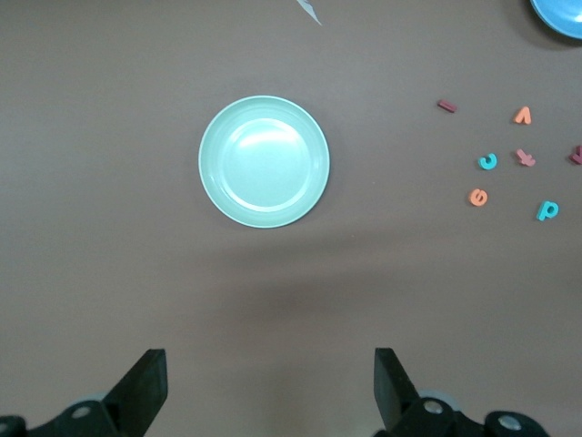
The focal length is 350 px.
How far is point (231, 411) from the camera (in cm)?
62.7
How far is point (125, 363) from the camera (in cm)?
61.7
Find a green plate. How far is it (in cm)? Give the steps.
Position in the image: (265, 161)
Edge pixels: (217, 114), (311, 209)
Span in pixels = sqrt((311 - 217)**2 + (209 - 114)**2) = 134 px
Real span ~ 20.1 cm
Depth = focal length * real span / span in pixels = 350 * 20.1 / 134 = 52.5 cm
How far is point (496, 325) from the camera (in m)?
0.589
